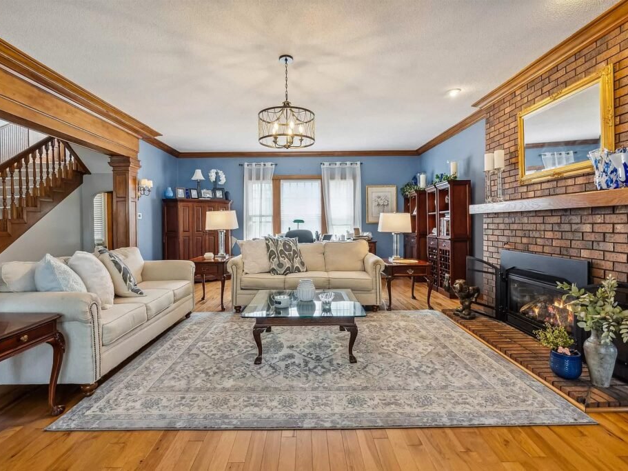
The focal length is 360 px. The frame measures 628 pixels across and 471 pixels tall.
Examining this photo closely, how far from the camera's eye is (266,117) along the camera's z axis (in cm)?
488

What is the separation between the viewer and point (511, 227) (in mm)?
3956

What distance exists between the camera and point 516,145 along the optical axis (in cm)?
393

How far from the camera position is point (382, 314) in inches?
173

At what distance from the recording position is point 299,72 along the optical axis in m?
3.53

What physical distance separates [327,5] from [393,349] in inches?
108

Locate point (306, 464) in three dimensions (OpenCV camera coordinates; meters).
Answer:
(-0.04, 1.09, 1.72)

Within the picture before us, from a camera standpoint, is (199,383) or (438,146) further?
(438,146)

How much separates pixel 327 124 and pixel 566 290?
12.5 ft

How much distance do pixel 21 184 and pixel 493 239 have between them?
6565 millimetres

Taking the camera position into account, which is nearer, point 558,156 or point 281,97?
point 558,156

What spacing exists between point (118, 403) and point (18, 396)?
0.78m

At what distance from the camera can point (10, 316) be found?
2178 mm

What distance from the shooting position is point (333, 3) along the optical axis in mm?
2425

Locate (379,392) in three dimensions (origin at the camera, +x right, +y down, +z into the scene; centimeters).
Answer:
(43, 104, 239)

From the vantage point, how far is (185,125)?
540 centimetres

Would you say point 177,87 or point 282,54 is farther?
point 177,87

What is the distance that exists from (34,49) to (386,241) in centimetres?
631

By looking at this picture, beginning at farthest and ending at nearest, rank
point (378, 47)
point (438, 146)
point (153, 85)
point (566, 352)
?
point (438, 146) → point (153, 85) → point (378, 47) → point (566, 352)

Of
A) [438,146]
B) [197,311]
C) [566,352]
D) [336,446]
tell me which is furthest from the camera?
[438,146]

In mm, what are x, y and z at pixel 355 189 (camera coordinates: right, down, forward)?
(859, -966, 7512)

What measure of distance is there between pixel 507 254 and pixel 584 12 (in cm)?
225

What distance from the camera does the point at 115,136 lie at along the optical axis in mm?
4940
